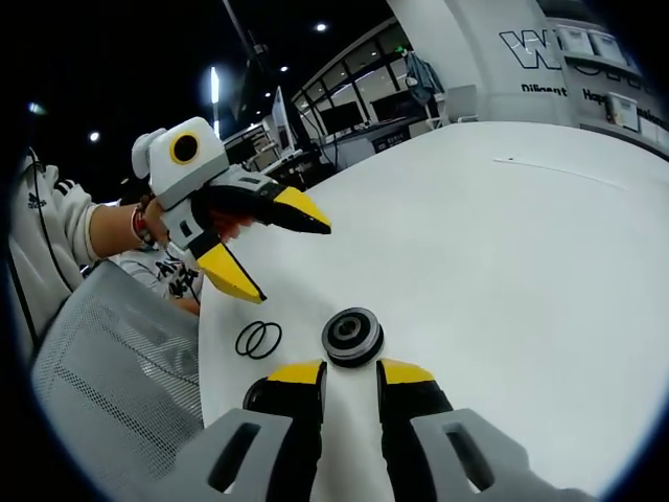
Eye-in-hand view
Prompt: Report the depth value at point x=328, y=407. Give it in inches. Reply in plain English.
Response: Point x=328, y=407 is at a depth of 4.7 in.

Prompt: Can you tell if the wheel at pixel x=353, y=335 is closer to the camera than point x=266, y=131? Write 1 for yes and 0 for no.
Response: 1

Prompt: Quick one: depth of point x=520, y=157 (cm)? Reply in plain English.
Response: Point x=520, y=157 sits 29.8 cm from the camera.

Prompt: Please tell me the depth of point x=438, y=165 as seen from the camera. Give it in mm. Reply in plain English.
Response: The estimated depth of point x=438, y=165 from the camera is 393 mm.

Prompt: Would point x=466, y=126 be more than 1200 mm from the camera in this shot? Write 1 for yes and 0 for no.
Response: 0

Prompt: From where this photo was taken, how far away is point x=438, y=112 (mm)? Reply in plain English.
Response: From the viewpoint of this photo, point x=438, y=112 is 1903 mm away.

